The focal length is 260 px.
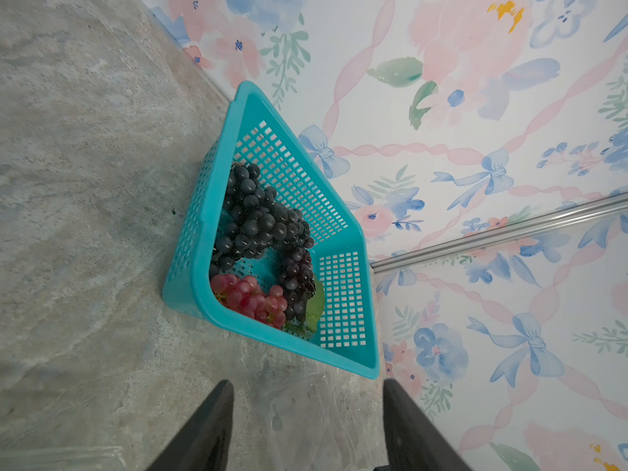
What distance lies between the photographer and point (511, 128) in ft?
1.739

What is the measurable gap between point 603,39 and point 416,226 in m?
0.467

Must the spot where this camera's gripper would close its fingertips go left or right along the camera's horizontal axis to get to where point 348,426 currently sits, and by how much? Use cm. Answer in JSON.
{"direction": "right", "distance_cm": 6.5}

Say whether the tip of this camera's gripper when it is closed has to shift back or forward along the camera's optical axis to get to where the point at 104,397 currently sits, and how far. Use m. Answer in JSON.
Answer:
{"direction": "forward", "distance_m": 0.099}

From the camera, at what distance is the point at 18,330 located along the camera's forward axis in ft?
0.543

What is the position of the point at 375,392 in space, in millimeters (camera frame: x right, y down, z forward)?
(147, 351, 625)

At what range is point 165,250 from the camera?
26.7 centimetres

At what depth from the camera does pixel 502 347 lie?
2.232ft

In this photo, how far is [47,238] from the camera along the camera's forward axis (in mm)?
191

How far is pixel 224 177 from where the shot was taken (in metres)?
0.219

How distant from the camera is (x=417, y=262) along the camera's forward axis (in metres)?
0.884

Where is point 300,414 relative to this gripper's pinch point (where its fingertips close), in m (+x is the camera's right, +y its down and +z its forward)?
(-0.018, 0.191, 0.284)

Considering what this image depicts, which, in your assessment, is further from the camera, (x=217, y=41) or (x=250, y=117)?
(x=217, y=41)

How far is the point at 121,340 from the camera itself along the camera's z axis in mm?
212

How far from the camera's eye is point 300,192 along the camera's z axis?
1.395 feet

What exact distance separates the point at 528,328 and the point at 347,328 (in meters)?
0.541

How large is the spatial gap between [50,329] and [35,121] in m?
0.151

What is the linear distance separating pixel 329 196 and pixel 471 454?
0.666 meters

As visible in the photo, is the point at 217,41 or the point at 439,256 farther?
the point at 439,256

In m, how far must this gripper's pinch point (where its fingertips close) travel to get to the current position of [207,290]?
0.107

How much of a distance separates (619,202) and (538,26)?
56.0 centimetres

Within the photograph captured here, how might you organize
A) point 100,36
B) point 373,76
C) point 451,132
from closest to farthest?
point 100,36 → point 373,76 → point 451,132

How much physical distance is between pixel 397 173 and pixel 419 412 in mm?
593

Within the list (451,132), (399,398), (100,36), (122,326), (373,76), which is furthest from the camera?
(451,132)

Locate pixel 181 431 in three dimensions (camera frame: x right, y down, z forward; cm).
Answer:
(-3.5, 4.8, 6.8)

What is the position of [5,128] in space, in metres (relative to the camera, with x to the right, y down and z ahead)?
(-0.223, -0.073, 0.188)

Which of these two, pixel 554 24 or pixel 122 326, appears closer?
pixel 122 326
